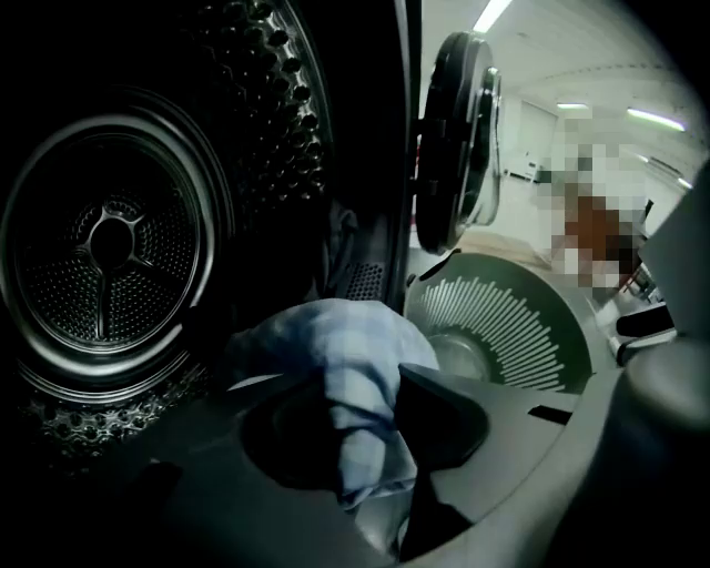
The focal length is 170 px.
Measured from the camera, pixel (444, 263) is 303 mm away.
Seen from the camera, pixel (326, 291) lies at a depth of 195 mm.
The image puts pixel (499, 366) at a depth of 348 mm.
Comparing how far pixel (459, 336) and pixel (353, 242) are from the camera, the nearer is pixel (353, 242).
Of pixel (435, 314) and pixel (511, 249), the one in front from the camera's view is pixel (435, 314).
